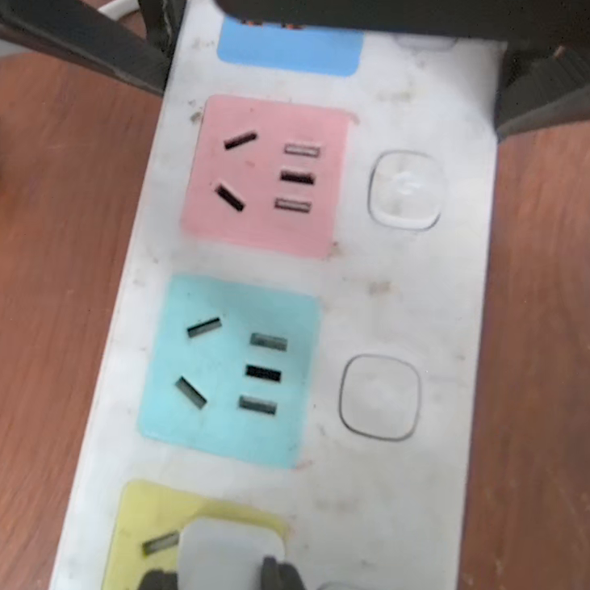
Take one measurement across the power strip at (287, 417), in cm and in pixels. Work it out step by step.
Physical size ≈ 7.6 cm
Endpoints: (100, 375), (467, 458)
Size in the image = √((467 - 100)² + (458 - 375)²) = 376 px
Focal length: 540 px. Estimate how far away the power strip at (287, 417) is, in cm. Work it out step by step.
Distance = focal length × physical size / size in the image = 540 × 7.6 / 376 = 10.9 cm
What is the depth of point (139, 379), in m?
0.115
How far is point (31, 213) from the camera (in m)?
0.157
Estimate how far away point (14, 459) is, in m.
0.143
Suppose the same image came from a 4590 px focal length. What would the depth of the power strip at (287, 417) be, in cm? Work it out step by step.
Distance = focal length × physical size / size in the image = 4590 × 7.6 / 376 = 92.8 cm
